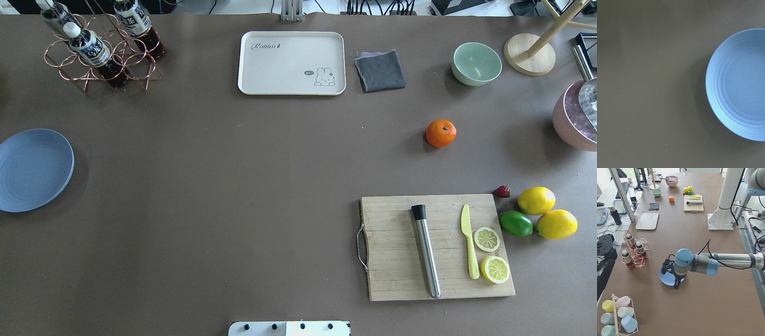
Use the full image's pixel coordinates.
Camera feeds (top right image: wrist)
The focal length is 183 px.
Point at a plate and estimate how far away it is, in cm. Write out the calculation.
Location: (760, 85)
Edge pixels: (761, 28), (761, 141)
Apparent span = 141 - 28 = 113 px
True span ≈ 22.5 cm
Depth = focal length * true span / apparent span = 183 * 22.5 / 113 = 36.4 cm
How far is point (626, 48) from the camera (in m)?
0.386
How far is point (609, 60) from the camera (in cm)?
38.0
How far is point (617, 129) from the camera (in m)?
0.363
